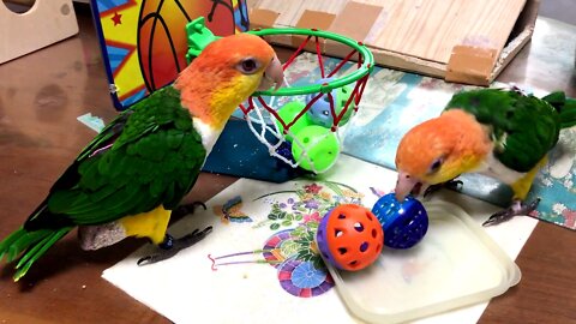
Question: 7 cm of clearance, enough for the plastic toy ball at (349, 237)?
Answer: Yep.

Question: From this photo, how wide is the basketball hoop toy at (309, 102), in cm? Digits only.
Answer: 13.9

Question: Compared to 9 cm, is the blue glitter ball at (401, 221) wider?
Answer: Nope.

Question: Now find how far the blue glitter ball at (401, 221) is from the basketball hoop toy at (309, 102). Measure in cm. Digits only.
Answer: 12.9

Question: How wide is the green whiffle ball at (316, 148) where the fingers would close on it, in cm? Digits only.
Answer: 3.5

